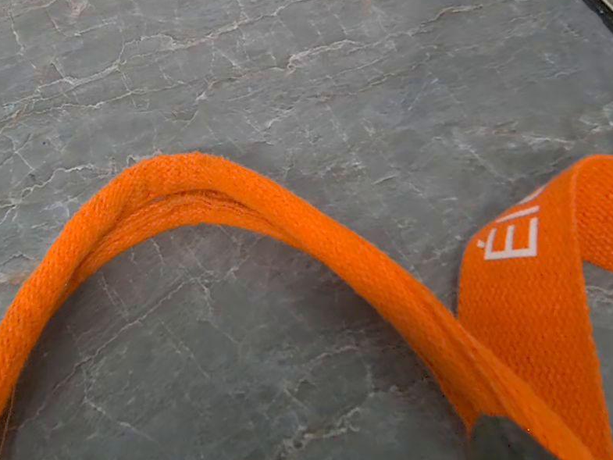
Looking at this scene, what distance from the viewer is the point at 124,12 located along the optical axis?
0.931 feet

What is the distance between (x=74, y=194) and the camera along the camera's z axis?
223 mm

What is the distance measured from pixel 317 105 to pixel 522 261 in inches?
4.34

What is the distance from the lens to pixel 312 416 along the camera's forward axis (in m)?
0.186

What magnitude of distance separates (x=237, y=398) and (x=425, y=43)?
187 millimetres

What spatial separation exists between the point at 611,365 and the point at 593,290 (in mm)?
25

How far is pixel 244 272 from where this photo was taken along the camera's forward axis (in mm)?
209

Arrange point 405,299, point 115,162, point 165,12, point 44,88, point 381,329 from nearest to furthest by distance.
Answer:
point 405,299 → point 381,329 → point 115,162 → point 44,88 → point 165,12

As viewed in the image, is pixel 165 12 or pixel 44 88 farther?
pixel 165 12

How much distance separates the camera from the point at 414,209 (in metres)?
0.225

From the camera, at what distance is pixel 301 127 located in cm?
24.4

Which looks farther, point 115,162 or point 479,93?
point 479,93

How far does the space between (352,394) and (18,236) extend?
147 millimetres

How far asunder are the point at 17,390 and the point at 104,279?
0.047 m

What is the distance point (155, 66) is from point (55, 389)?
6.10 inches

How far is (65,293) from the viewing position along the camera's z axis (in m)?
0.194

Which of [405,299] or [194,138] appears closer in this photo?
[405,299]

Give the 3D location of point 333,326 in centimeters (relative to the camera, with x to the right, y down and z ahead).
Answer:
(0.7, 3.1, 20.0)

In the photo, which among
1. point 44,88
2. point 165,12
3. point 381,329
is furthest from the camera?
point 165,12

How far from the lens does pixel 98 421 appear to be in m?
0.180

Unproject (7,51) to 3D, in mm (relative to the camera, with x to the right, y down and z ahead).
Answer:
(-172, -95, 267)

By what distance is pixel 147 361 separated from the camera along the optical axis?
0.190 metres

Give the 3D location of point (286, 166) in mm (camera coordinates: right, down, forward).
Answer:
(-10, -27, 234)
